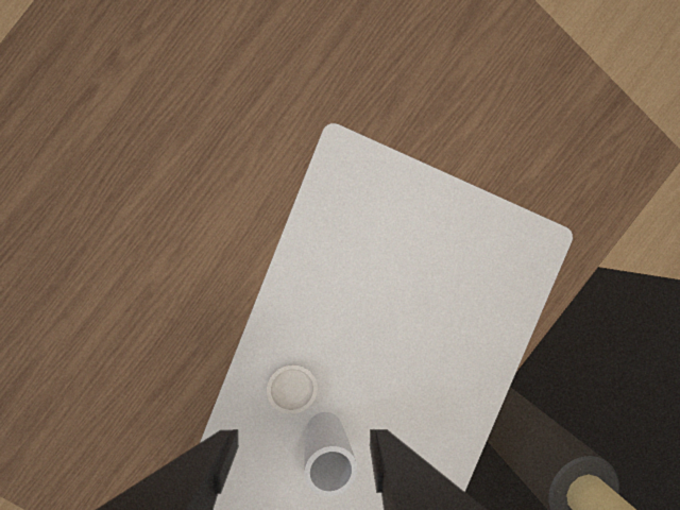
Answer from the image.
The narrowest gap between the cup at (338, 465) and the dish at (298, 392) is 1.5 centimetres.
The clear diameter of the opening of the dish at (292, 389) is 4.4 centimetres.
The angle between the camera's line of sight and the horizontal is 81°.
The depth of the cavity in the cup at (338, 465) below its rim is 6.7 centimetres.
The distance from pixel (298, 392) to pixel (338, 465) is 8.0 centimetres.
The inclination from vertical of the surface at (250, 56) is 90°.
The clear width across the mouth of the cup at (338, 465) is 3.8 centimetres.
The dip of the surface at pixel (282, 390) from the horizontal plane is 1°.
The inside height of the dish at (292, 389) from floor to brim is 0.7 centimetres.
